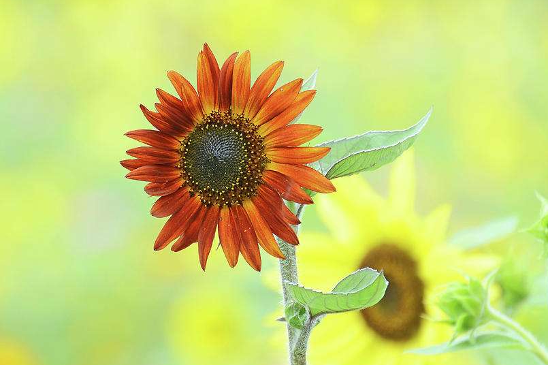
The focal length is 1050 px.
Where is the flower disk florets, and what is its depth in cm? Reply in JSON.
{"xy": [223, 159], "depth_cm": 54.6}
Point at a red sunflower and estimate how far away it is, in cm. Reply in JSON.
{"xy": [227, 159], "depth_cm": 54.7}
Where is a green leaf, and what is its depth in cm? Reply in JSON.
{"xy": [471, 344], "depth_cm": 65.9}
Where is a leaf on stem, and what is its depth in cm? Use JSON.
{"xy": [367, 150], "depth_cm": 54.9}
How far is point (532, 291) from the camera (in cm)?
80.5
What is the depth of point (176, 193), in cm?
55.2
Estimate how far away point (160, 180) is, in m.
0.547
